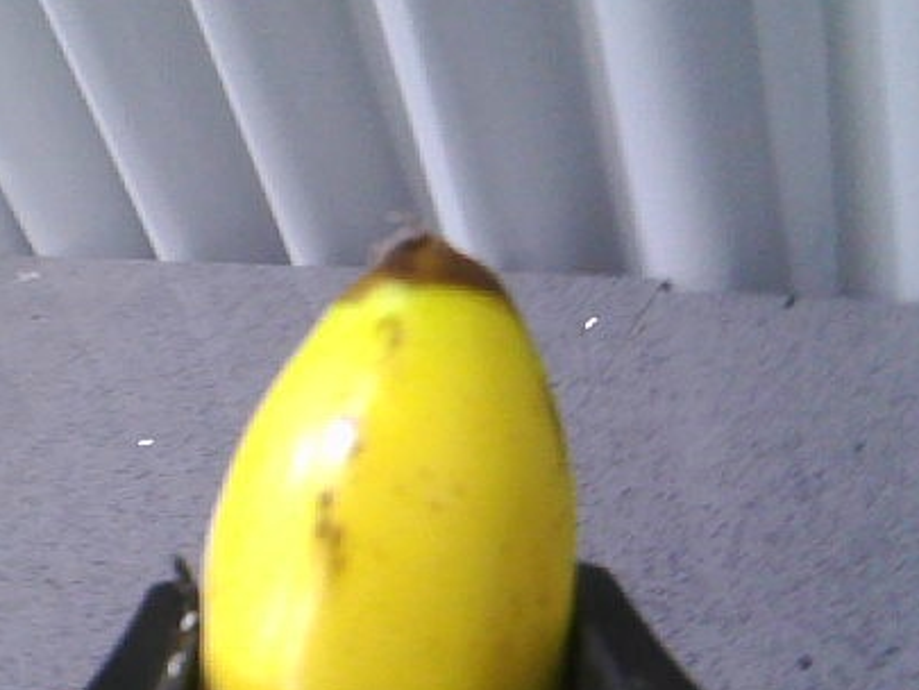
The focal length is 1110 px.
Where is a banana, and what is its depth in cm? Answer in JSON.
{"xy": [391, 566], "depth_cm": 8.5}
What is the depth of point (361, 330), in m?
0.095
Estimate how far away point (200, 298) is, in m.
0.819
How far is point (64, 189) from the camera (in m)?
0.909
